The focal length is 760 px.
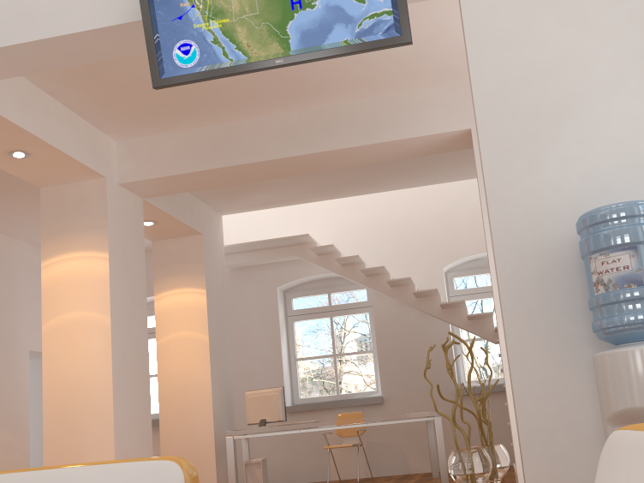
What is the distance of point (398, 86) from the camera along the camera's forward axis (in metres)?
6.30

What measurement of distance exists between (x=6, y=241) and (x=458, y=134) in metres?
6.09

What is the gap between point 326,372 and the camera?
12217mm

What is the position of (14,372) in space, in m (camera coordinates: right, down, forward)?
(-3.75, 1.61, 9.39)

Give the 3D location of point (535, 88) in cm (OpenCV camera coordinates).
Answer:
(104, -75, 369)

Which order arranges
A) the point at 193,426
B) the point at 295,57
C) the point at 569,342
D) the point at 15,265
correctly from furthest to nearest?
1. the point at 15,265
2. the point at 193,426
3. the point at 295,57
4. the point at 569,342

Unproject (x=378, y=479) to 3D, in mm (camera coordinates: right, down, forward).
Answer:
(703, 2933, 9272)

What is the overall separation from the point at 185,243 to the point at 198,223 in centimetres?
31

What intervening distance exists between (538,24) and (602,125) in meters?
0.61

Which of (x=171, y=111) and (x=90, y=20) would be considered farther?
(x=171, y=111)

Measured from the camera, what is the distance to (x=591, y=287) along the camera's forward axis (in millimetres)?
3147

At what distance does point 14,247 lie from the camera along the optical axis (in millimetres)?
9764

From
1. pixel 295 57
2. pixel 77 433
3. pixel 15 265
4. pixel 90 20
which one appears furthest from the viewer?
pixel 15 265

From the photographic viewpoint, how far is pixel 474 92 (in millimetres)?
3754

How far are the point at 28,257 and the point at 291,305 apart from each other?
11.6ft

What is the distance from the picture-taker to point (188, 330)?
861 cm

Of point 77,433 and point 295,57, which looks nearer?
point 295,57

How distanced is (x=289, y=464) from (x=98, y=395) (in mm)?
4263

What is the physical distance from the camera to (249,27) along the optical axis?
13.1 feet

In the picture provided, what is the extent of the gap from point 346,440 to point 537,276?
6.34 meters

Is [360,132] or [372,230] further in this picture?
[372,230]

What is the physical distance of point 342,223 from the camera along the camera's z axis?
10.5 metres

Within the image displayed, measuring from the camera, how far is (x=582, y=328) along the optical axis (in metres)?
3.40
